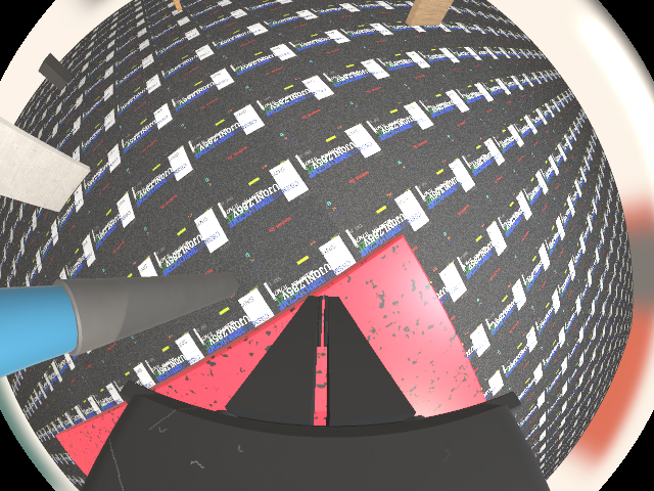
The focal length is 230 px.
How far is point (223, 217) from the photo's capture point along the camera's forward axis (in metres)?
0.769

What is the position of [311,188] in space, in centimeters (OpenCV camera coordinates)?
(-5.7, -20.6, 80.8)

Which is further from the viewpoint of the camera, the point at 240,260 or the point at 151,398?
the point at 240,260

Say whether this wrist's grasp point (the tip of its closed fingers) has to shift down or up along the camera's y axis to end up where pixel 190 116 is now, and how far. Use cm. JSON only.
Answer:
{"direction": "up", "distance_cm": 61.8}

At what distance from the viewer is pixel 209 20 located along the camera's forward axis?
2.823ft

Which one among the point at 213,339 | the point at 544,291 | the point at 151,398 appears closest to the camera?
the point at 151,398

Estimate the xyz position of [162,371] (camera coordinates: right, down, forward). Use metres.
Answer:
(-0.695, 0.535, 0.684)

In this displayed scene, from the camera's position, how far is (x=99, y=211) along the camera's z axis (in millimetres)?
709

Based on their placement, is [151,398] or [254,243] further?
[254,243]

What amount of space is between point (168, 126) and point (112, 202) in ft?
1.459

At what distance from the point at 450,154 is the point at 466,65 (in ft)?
2.902

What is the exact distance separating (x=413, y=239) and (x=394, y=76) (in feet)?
2.776

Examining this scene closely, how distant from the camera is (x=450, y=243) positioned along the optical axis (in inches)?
33.10

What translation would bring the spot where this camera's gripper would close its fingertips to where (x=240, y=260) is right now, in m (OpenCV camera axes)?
(-0.303, 0.024, 0.662)

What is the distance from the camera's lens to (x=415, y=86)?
2.982 feet

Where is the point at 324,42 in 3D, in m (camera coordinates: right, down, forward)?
(-0.014, -1.104, 0.892)

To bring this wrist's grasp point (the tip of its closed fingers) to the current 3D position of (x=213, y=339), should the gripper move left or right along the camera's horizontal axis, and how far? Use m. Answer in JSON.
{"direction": "left", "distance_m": 0.422}

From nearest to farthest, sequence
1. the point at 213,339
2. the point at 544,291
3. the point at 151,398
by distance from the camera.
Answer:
the point at 151,398 < the point at 213,339 < the point at 544,291

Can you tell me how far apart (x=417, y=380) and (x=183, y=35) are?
1.972 meters

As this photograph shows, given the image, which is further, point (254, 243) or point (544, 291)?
point (544, 291)

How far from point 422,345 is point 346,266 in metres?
0.622

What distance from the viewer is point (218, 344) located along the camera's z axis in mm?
725

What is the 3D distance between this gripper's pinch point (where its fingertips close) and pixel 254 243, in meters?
0.718

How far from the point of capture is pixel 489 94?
0.978 meters

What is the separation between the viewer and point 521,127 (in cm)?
98.4

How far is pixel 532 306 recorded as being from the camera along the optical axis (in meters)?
0.868

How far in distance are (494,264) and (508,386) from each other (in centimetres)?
74.6
